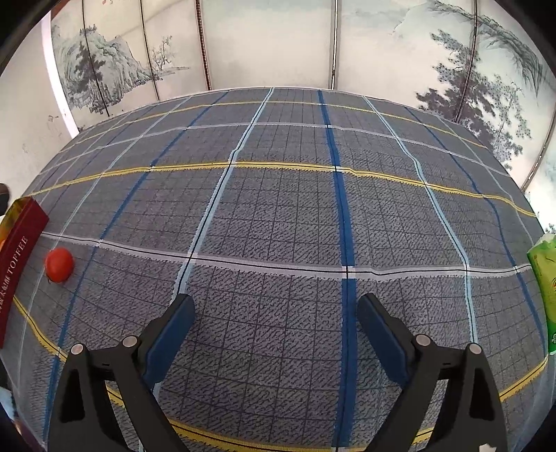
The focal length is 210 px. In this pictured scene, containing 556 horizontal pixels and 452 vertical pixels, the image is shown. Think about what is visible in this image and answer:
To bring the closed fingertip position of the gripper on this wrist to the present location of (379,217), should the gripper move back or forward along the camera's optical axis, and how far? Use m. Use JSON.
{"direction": "forward", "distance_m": 0.026}

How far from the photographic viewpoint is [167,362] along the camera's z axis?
0.227 ft

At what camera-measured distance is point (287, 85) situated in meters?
0.667

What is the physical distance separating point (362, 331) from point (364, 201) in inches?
4.15

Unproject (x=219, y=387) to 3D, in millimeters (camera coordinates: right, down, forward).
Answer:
(-30, 78, 89)

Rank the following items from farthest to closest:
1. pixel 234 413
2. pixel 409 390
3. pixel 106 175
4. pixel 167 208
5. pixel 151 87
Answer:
1. pixel 151 87
2. pixel 106 175
3. pixel 167 208
4. pixel 234 413
5. pixel 409 390

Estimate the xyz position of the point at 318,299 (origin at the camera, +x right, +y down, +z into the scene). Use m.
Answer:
(0.024, 0.036, 0.118)

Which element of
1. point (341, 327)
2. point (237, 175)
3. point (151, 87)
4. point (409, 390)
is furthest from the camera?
point (151, 87)

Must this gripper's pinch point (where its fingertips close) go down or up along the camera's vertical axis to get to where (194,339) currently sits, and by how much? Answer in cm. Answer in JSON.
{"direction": "down", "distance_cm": 2.2}

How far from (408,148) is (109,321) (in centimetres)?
36.5

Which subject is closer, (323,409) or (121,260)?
(323,409)

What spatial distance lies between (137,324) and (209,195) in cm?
12.0

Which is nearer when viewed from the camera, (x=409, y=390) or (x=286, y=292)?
(x=409, y=390)

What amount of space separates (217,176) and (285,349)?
0.161 m

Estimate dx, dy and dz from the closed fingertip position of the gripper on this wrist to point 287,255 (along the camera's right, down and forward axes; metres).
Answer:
(0.006, -0.024, 0.008)

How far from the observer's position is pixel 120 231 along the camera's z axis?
15.7cm

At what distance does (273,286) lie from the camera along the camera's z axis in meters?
0.125

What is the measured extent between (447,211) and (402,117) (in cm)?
26.7

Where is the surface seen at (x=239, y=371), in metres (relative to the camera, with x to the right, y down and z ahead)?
(-0.019, 0.070, 0.095)

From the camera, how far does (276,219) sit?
0.157 metres

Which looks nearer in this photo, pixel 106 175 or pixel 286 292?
pixel 286 292

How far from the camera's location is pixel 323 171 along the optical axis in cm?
19.1

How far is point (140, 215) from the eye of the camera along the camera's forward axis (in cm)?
16.7

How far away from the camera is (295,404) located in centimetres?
8.3

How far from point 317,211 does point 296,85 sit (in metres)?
0.750

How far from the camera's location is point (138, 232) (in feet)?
0.506

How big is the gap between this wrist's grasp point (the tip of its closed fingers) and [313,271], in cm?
2.7
